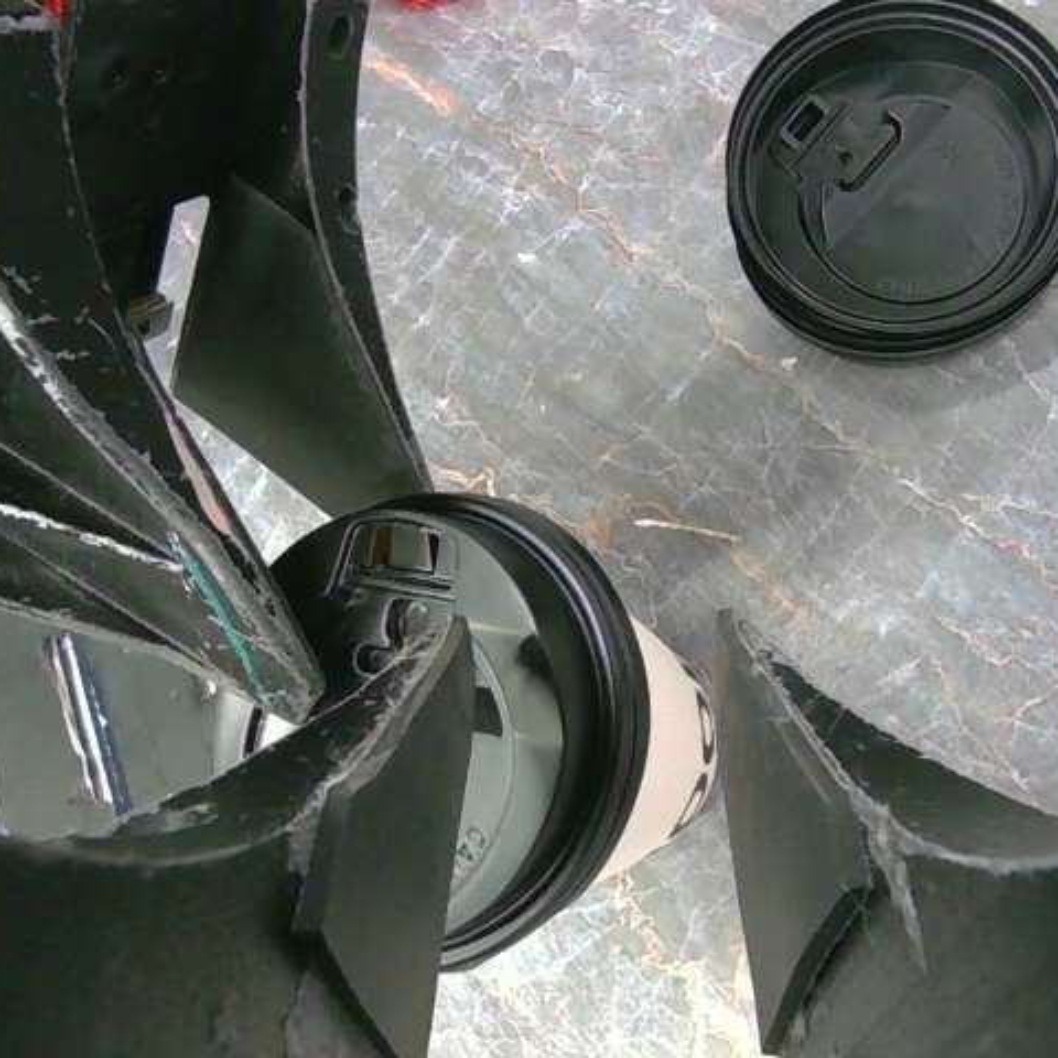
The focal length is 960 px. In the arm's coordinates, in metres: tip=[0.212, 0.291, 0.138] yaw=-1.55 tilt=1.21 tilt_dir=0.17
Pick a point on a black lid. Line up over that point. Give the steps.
Black lid: at (907, 126)
Spot straight below the gripper: (628, 656)
Offset right in the picture ~ 0.055 m
Offset up in the picture ~ 0.153 m
Picture right, in the arm's axes = (cos(yaw), sin(yaw)) = (cos(-1.55), sin(-1.55)) = (0.021, -1.000)
Picture up, in the arm's axes = (-sin(yaw), cos(yaw)) = (1.000, 0.021)
Move = offset right * picture right + offset up * picture up = 0.055 * (0.021, -1.000) + 0.153 * (1.000, 0.021) = (0.154, -0.052) m
Target = tip + move = (0.212, 0.291) + (0.154, -0.052) = (0.366, 0.239) m
Distance to move = sqrt(0.154**2 + (-0.052)**2) = 0.163 m
Lined up already (within 0.02 m)? 0.163 >= 0.02, so no
